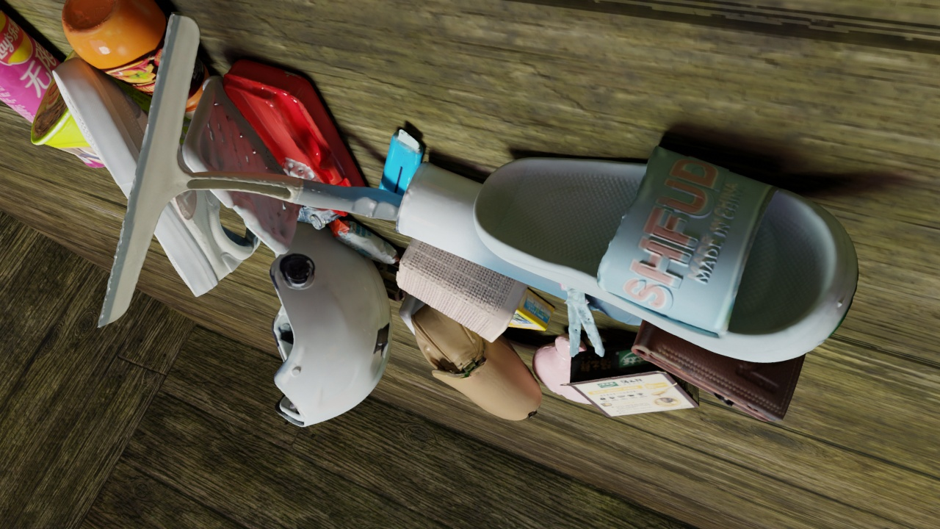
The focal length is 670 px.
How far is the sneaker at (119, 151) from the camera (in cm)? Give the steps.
Edges: (55, 72), (231, 273)
Physical size across the view: about 23.3 cm
Apparent size = sqrt((231 - 55)^2 + (273 - 72)^2) = 267 px
Depth = focal length * physical size / apparent size = 670 * 23.3 / 267 = 58.5 cm
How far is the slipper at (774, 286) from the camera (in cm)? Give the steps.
Edges: (474, 223), (855, 293)
Physical size across the view: about 23.2 cm
Apparent size = sqrt((855 - 474)^2 + (293 - 223)^2) = 387 px
Depth = focal length * physical size / apparent size = 670 * 23.2 / 387 = 40.2 cm
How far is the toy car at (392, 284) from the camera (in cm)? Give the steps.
Edges: (387, 264), (396, 301)
Physical size across the view: about 5.0 cm
Apparent size = sqrt((396 - 387)^2 + (301 - 264)^2) = 38 px
Depth = focal length * physical size / apparent size = 670 * 5.0 / 38 = 88.2 cm
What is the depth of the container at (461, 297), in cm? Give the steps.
Edges: (400, 260), (512, 316)
Physical size across the view: about 11.8 cm
Apparent size = sqrt((512 - 400)^2 + (316 - 260)^2) = 125 px
Depth = focal length * physical size / apparent size = 670 * 11.8 / 125 = 63.2 cm
